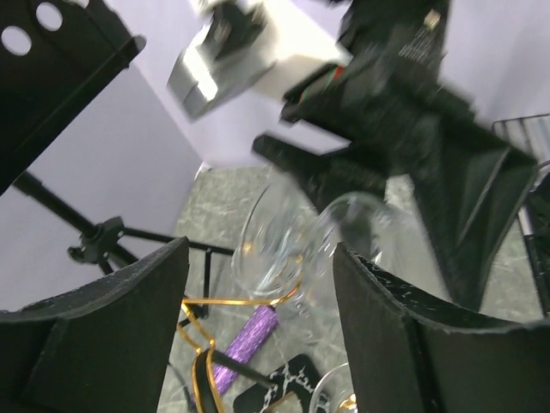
If the purple glittery stick located at (259, 327) were moved to the other side of the black tripod located at (98, 249), which way would it travel in the picture, left or right? Left.
Suppose the black tripod located at (98, 249) and the purple glittery stick located at (259, 327) switched positions. On which side of the purple glittery stick located at (259, 327) would the black tripod located at (98, 249) then be, left or right? Right.
